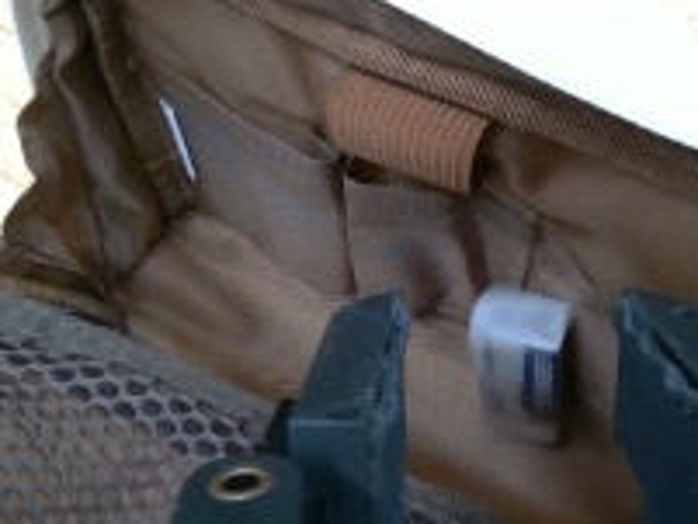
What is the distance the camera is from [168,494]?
12.2cm

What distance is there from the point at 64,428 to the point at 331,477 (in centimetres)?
7.0

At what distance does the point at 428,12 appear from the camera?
0.323ft

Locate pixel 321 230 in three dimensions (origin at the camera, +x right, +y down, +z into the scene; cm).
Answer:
(-0.5, -0.6, 16.2)

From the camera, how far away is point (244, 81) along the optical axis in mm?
136

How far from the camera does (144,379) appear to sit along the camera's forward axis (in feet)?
0.430

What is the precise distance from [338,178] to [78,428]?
61 millimetres

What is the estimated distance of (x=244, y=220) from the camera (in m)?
0.180

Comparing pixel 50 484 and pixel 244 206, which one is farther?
pixel 244 206

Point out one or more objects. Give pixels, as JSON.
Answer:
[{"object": "mesh pocket", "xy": [67, 456]}]

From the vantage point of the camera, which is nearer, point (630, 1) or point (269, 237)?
point (269, 237)

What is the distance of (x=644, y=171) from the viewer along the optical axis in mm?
100

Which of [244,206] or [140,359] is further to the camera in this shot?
[244,206]

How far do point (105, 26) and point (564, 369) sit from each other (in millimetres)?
110

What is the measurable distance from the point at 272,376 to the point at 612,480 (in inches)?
3.32

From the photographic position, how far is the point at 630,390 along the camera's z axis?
0.088m

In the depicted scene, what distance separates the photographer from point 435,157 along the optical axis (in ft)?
0.379

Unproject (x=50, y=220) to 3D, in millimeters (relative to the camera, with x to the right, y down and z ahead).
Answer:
(-61, -8, 165)
